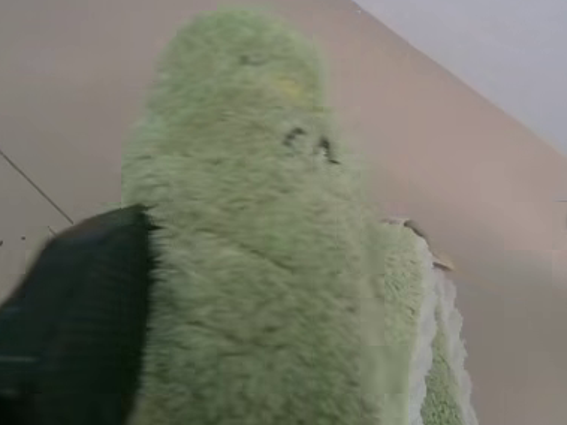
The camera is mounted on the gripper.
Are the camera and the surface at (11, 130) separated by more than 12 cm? Yes
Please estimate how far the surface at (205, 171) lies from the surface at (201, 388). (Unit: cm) 3.3
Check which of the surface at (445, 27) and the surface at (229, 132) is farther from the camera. surface at (445, 27)
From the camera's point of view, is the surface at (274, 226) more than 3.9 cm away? Yes
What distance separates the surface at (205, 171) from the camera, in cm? 9.3
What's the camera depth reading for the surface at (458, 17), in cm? 53.2
